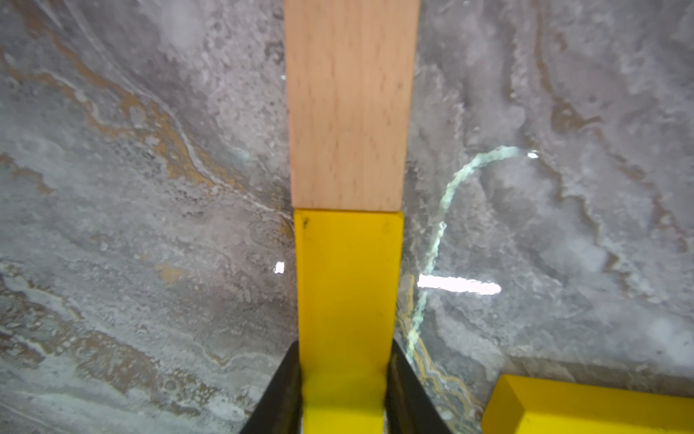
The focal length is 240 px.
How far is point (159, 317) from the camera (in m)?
0.095
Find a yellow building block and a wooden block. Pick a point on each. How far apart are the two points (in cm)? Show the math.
Yellow building block: pixel (348, 243), depth ≈ 6.6 cm
Wooden block: pixel (350, 41), depth ≈ 5.3 cm
Offset in the image plane ≈ 4.2 cm
Depth offset = 6.6 - 5.3 = 1.3 cm
Distance = √(offset in the image plane² + depth offset²) = √(4.2² + 1.3²) = 4.4 cm
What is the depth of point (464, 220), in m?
0.080
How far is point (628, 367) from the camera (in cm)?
9.6
